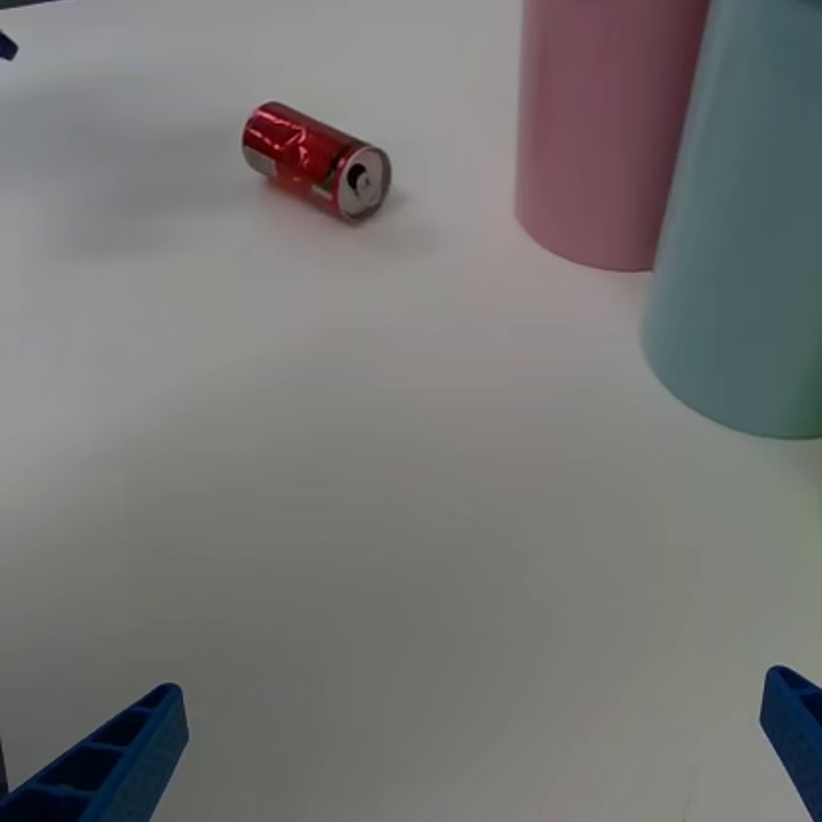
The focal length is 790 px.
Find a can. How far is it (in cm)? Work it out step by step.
Location: (313, 160)
Endpoints: (244, 125), (384, 196)
Size in the image = √((384 − 244)² + (196 − 125)²) = 157 px
Actual size ≈ 11.1 cm
Distance = focal length × actual size ÷ size in the image = 790 × 11.1 ÷ 157 = 55.9 cm
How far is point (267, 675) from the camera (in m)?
0.338
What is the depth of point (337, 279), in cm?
50.8
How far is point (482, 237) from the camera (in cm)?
54.5
